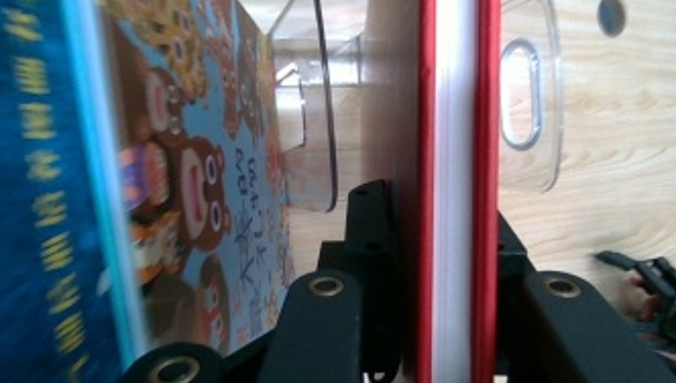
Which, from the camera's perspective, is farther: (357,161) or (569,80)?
(569,80)

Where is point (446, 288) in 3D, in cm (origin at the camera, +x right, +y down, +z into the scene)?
(1.8, 1.6, 7.0)

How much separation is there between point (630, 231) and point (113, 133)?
60.8cm

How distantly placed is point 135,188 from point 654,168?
2.091 ft

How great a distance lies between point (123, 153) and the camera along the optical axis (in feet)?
0.38

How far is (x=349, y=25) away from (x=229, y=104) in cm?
22.1

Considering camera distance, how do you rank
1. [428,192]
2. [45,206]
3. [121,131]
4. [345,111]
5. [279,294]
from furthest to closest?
[345,111], [279,294], [121,131], [45,206], [428,192]

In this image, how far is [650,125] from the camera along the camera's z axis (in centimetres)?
54.5

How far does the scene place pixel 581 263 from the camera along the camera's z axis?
0.51 m

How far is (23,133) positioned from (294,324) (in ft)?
0.23

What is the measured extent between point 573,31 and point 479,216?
52.5cm

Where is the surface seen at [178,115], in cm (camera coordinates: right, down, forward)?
(-5.3, -2.5, 15.3)

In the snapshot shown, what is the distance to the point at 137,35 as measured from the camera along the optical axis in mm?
129

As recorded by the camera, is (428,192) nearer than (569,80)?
Yes

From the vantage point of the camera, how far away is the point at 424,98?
0.228 ft

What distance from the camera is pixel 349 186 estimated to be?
0.40 m

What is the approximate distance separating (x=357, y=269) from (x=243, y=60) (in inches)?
7.98

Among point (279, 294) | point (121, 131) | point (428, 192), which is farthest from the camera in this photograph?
point (279, 294)

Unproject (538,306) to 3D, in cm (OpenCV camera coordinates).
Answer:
(3.2, 1.8, 6.8)

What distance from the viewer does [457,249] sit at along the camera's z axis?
2.77 inches

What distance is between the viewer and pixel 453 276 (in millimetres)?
70

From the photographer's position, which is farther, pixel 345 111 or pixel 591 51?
pixel 591 51

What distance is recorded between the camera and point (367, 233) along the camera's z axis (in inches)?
3.73
